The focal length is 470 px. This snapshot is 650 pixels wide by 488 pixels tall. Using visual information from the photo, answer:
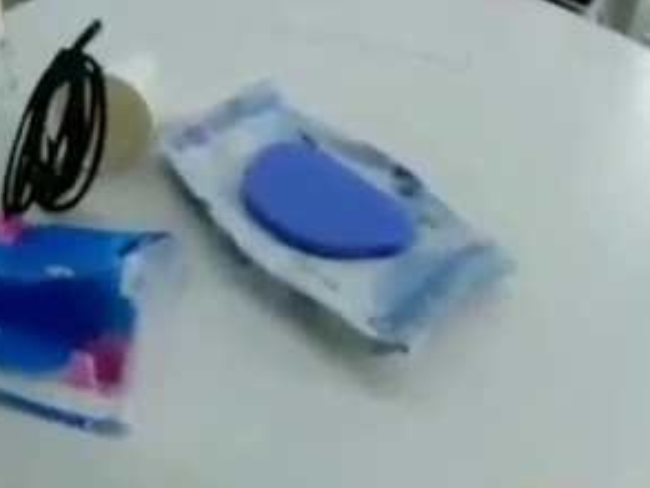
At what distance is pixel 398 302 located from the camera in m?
0.210

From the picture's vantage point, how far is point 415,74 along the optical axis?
0.432 meters

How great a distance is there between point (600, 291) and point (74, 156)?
12.46 inches

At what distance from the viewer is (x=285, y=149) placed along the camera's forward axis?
0.294m

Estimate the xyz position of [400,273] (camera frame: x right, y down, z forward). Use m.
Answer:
(0.038, 0.014, 0.232)

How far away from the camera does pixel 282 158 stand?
287mm

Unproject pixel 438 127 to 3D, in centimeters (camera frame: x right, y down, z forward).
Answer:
(9.1, -9.3, 36.0)

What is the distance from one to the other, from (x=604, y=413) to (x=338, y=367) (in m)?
0.142

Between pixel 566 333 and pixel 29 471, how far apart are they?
0.883ft

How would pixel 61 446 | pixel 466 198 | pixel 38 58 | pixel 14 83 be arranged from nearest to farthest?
pixel 61 446 < pixel 466 198 < pixel 14 83 < pixel 38 58

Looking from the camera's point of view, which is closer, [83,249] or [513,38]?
[83,249]

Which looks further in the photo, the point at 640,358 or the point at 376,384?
the point at 640,358

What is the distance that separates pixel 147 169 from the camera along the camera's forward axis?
28.7 cm

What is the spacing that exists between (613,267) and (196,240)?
266 millimetres

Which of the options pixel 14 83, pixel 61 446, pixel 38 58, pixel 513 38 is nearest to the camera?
pixel 61 446

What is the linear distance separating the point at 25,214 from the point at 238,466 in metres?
0.205

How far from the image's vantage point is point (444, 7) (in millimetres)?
644

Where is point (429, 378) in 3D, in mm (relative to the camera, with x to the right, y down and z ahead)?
(48, 59, 203)

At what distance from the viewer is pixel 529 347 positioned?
0.221 m

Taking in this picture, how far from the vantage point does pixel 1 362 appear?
0.559 feet

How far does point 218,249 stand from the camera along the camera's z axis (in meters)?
0.243

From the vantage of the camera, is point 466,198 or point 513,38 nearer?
point 466,198

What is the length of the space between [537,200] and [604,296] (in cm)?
8.6
